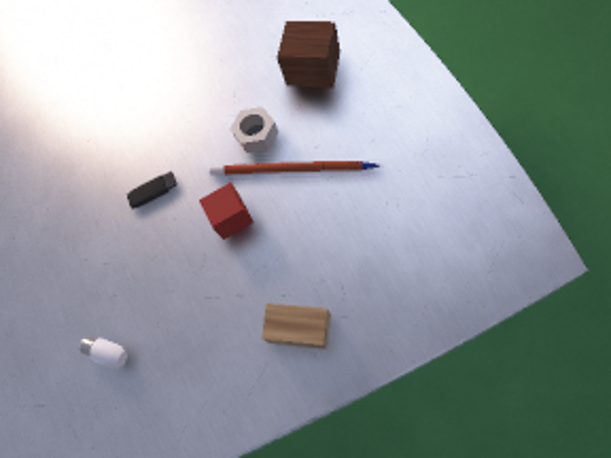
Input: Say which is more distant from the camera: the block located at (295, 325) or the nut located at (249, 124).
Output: The nut.
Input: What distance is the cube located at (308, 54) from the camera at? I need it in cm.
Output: 40.5 cm.
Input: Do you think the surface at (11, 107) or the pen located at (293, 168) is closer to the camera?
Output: The pen located at (293, 168).
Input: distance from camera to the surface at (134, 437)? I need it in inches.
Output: 14.2 in.
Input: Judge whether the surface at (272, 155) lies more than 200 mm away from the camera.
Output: Yep.
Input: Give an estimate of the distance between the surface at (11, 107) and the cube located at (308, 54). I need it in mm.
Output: 334 mm.
